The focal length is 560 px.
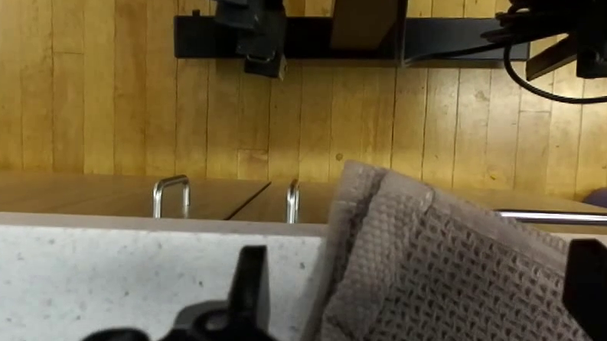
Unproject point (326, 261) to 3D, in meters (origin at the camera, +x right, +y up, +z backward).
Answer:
(0.008, -0.032, -0.196)

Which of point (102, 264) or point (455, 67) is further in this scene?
point (455, 67)

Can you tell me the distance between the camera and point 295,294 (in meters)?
0.201

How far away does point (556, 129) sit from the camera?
1.038 m

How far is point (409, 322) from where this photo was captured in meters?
0.194

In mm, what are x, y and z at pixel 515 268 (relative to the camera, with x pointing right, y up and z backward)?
(74, -34, -192)

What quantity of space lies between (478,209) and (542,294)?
3.7 centimetres

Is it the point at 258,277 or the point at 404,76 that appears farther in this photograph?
the point at 404,76

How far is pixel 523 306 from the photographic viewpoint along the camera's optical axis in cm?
19.2

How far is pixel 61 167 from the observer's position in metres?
1.088

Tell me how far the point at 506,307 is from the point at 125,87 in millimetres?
992

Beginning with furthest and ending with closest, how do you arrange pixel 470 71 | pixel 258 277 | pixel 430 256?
pixel 470 71, pixel 430 256, pixel 258 277

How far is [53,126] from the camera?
108.4 cm

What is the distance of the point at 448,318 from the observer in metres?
0.195

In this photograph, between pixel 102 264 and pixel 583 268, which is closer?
pixel 583 268

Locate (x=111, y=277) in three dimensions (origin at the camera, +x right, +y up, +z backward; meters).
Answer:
(-0.070, -0.039, -0.202)

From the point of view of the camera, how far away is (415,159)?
1.059 meters

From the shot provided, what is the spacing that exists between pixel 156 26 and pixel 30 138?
0.325m

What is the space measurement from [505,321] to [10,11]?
113.5cm

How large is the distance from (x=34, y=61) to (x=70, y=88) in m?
0.082

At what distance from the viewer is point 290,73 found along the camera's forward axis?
106.1cm

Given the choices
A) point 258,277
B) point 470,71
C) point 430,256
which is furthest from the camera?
point 470,71

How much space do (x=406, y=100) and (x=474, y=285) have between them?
0.886 m
